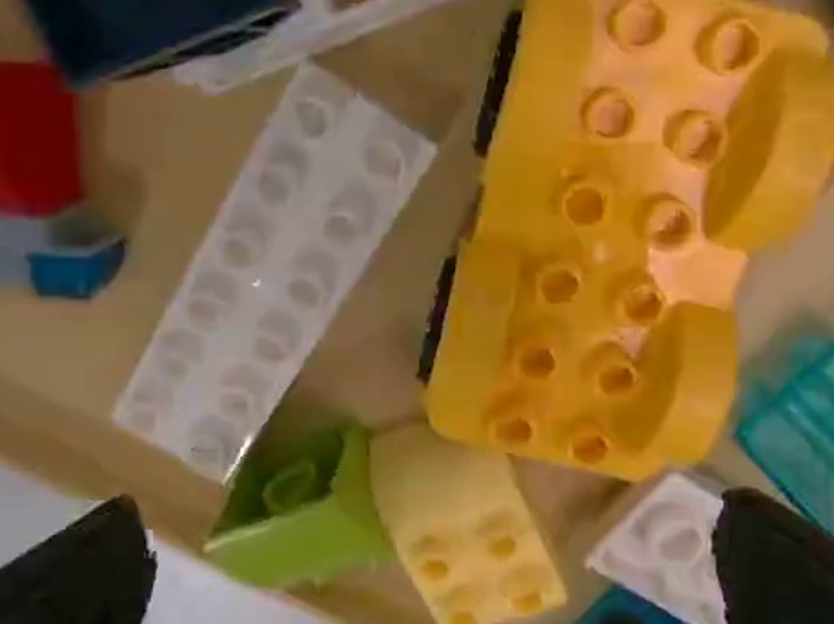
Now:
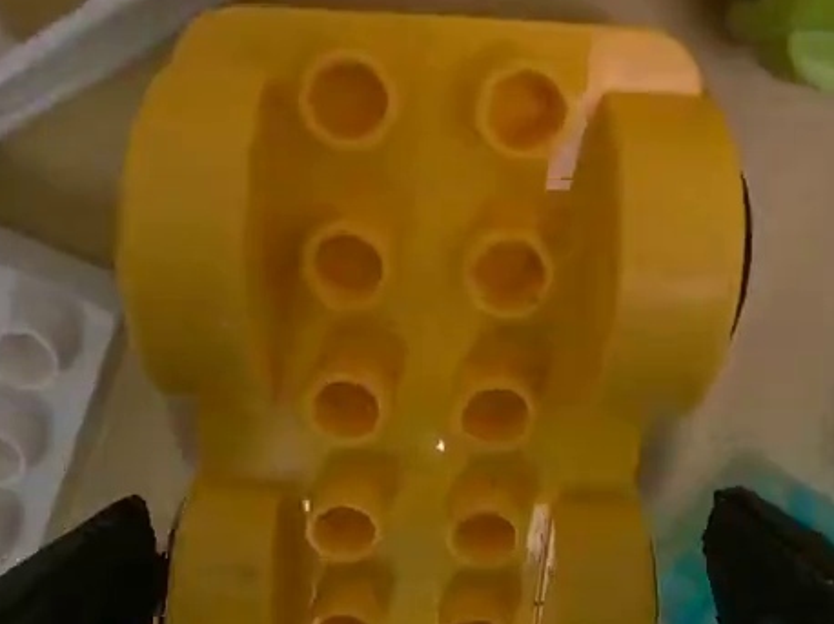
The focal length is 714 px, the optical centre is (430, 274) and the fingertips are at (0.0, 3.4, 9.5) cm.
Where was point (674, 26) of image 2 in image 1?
[810, 11]
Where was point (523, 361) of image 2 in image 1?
[692, 200]
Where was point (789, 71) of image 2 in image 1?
out of view
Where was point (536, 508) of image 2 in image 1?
[671, 301]
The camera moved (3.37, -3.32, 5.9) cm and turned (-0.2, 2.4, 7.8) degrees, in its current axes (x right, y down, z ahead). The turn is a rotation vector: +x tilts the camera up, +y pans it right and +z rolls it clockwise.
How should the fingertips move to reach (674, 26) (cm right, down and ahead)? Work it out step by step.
Match in image 1: (810, 11)
Lens distortion: too large to triangulate
Depth ~ 8.7 cm
Right of the camera = (x - centre x) * depth / focal length = (674 - 430) * 8.7 / 714 = 3.0 cm
Down from the camera = (y - centre y) * depth / focal length = (26 - 274) * 8.7 / 714 = -3.0 cm
From the fingertips = (right, down, depth) - fingertips = (3.0, -3.0, 8.7) - (0.0, 3.4, 9.5) = (3.0, -6.4, -0.8) cm
If I closed now, would that point be between the fingertips? no
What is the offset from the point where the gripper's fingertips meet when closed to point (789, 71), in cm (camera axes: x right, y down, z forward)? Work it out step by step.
Match in image 1: out of view, so can't triangulate
Depth ~ 7.5 cm
Right of the camera = (x - centre x) * depth / focal length = (789 - 430) * 7.5 / 714 = 3.8 cm
Down from the camera = (y - centre y) * depth / focal length = (71 - 274) * 7.5 / 714 = -2.1 cm
From the fingertips = (right, down, depth) - fingertips = (3.8, -2.1, 7.5) - (0.0, 3.4, 9.5) = (3.8, -5.5, -2.0) cm
If I closed now, would that point be between the fingertips? no
